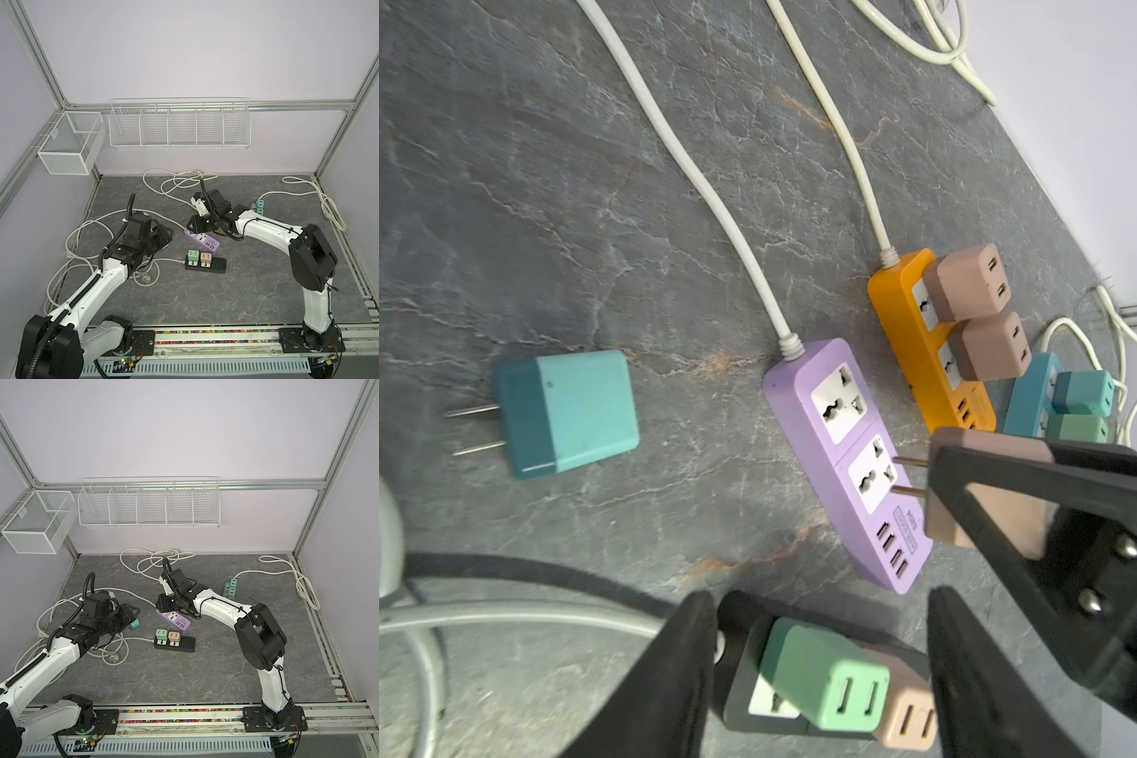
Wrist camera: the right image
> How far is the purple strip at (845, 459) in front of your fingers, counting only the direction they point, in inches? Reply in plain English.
Measured along the approach axis, the fingertips are short of the purple strip at (845, 459) by 5.5 inches.
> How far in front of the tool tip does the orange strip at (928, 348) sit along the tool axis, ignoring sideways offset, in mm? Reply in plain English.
Looking down the gripper's axis, the fingertips are behind the orange strip at (928, 348) by 220 millimeters.
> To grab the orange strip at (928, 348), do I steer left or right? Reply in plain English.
For alignment with the orange strip at (928, 348), the direction of travel is right.
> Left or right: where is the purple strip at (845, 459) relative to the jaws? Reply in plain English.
To reach the purple strip at (845, 459), the hand has to go right.
